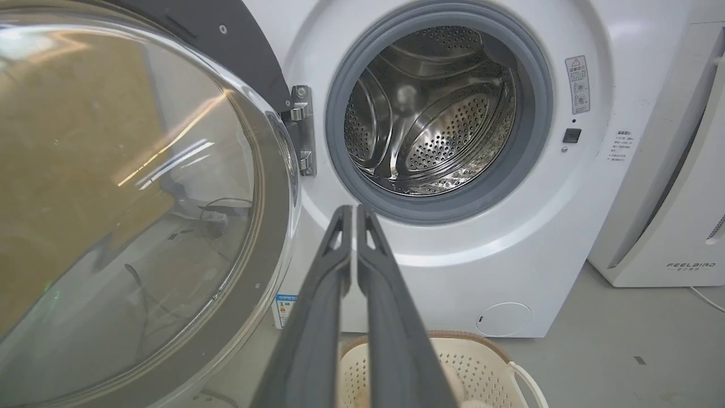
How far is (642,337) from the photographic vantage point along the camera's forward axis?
61.4 cm

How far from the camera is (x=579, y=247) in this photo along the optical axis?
18.79 inches

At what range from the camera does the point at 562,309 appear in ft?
2.309

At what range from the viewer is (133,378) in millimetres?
245

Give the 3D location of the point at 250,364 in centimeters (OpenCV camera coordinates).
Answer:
(-23.1, 36.0, 58.4)

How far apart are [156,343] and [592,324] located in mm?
895

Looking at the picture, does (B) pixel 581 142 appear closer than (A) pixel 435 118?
Yes

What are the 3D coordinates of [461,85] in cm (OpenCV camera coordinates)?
(26.6, -28.7, 70.3)

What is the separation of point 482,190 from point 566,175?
13.1 centimetres

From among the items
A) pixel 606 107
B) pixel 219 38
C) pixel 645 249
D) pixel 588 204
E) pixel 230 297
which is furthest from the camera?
pixel 645 249

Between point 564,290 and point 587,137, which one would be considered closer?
point 587,137

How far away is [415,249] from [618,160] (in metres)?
0.348

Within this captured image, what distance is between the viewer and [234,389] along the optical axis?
0.541m

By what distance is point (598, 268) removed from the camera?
0.801 metres

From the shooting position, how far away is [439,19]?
0.349 metres

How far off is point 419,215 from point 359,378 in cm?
29.5

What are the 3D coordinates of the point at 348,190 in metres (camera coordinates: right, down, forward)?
(-0.016, -0.010, 0.475)

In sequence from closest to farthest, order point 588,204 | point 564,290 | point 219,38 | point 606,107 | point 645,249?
point 219,38 → point 606,107 → point 588,204 → point 564,290 → point 645,249

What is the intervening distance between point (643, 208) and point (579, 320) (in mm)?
329

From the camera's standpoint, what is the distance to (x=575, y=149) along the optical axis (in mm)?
415

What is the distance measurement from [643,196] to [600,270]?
0.861ft

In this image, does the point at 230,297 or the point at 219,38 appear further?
the point at 230,297

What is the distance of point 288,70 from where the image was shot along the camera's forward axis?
0.386 meters
